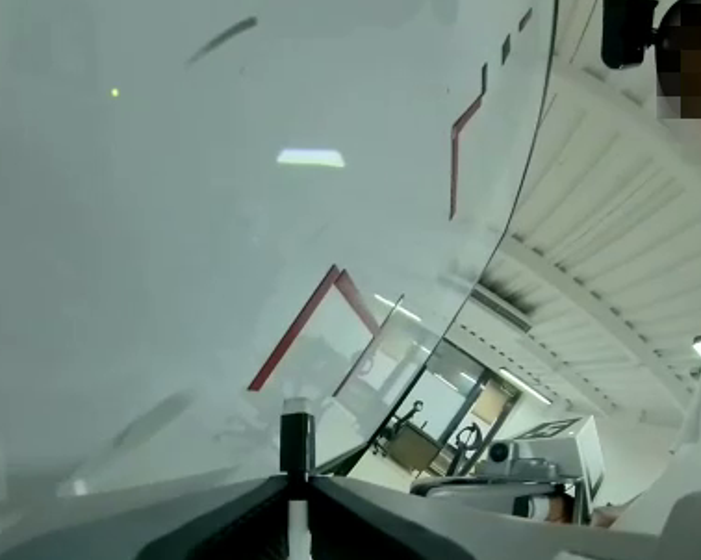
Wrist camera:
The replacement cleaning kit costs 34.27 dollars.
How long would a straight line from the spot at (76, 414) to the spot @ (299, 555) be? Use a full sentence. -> The distance of the spot at (76, 414) from the spot @ (299, 555) is about 101 mm.
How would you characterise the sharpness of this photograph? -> The photograph is somewhat soft and blurry, with fine details being indistinct.
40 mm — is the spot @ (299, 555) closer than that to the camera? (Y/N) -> N.
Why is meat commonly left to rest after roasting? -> Resting allows the juices to redistribute, so that less liquid is lost when the meat is carved.
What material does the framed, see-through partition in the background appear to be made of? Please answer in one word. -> Glass
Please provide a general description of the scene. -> A large, glossy pale surface with dark red line markings fills much of the view, seen at a tilted angle. Behind it is an indoor space with a pale ribbed ceiling, strip lights and some equipment. Dark gripper parts are visible at the bottom edge.
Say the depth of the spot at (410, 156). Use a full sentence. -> The spot at (410, 156) sits 166 mm from the camera.
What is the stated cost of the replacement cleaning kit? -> 34.27 dollars
